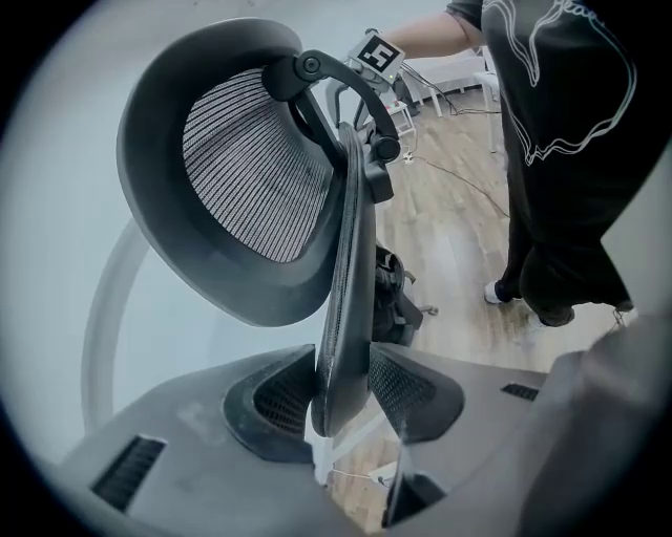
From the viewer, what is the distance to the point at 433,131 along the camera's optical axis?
1.554 metres

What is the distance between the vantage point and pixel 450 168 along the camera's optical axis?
1.202 m

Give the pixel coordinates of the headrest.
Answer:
(253, 179)

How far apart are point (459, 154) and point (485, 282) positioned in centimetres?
137.0

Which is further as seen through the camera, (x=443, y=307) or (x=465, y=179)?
(x=465, y=179)

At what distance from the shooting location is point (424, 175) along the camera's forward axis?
53.83 inches

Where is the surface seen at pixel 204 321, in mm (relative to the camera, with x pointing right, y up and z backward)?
(-846, -343, -799)

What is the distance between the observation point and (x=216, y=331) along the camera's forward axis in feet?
2.738

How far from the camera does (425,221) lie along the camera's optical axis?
1181mm

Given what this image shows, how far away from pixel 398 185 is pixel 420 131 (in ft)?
3.924

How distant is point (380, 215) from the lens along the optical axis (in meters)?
1.508

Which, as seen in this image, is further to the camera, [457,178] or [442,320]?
[457,178]

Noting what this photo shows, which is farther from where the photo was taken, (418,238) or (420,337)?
(418,238)

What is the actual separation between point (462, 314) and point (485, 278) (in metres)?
0.272

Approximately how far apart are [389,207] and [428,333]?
3.896 ft

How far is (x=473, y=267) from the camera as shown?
0.847 m

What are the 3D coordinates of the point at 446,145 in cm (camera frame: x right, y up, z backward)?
(124.0, 140.1, -132.9)

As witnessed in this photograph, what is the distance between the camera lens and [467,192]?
102.4 centimetres
